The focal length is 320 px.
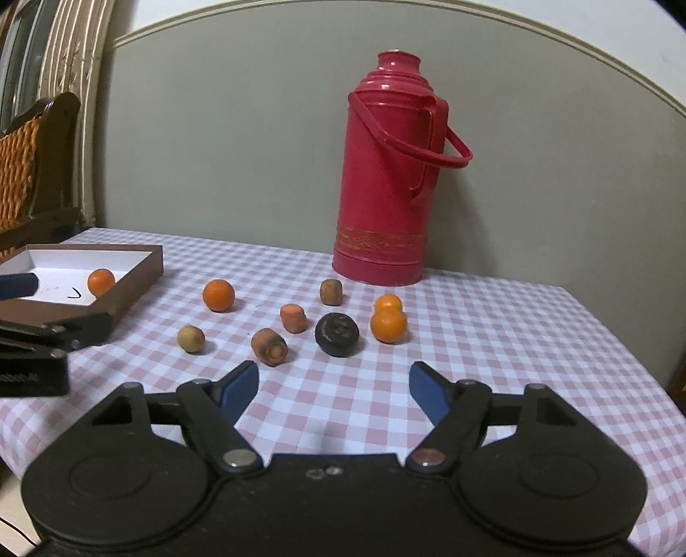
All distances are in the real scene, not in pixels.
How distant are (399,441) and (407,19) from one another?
68.3 centimetres

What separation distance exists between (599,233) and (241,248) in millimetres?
759

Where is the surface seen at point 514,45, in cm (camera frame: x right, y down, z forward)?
(35.4, -48.2, 41.5)

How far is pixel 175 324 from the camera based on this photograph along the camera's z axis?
325 millimetres

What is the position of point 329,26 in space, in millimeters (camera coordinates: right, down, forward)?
(-12, -522, 475)

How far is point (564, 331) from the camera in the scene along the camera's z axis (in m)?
0.375

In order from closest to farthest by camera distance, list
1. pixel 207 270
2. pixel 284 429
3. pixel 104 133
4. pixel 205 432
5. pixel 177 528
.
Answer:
pixel 177 528, pixel 205 432, pixel 284 429, pixel 207 270, pixel 104 133

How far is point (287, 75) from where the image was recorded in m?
0.529

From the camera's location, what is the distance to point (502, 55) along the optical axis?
0.432m

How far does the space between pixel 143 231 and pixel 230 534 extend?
0.859 m

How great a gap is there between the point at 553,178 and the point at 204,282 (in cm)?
66.0

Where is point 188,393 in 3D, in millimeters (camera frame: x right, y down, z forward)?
(-44, 31, 84)

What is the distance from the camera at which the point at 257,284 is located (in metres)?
0.449

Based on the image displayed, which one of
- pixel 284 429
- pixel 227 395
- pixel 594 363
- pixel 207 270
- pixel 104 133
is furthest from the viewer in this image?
pixel 104 133

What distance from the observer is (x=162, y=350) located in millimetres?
277

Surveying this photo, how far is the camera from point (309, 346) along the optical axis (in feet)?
1.040

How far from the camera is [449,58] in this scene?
460mm

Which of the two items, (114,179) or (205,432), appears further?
(114,179)

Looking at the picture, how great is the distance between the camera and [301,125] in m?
0.564

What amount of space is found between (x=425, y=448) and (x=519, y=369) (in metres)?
0.299

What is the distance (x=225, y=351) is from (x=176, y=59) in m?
0.712

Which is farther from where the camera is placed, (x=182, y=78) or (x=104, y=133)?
(x=104, y=133)

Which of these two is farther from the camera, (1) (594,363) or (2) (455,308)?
(2) (455,308)
